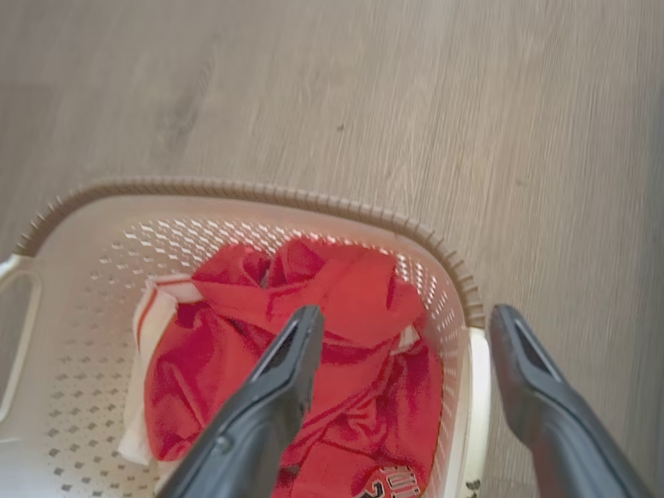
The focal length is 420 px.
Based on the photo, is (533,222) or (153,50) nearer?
(533,222)

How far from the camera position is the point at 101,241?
326mm

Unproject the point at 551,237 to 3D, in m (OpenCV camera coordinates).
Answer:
(0.202, -0.011, 0.365)

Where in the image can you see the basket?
(241, 190)

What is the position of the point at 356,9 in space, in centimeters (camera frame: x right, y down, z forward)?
(2.9, -27.8, 48.9)

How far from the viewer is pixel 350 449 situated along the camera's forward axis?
1.029 ft

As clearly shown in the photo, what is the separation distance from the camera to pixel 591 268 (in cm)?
34.8

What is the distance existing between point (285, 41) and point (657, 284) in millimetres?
466

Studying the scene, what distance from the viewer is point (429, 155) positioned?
1.374 ft

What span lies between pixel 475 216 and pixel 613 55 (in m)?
0.228

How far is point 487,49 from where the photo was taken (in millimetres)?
433

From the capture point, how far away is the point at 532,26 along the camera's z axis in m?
0.425

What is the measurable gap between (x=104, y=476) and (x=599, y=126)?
527mm

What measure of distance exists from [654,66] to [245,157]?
1.432ft

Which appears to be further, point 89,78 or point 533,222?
point 89,78

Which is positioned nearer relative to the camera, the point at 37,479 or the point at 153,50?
the point at 37,479

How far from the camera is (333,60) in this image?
1.571 ft

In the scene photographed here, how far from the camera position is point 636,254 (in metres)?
0.340
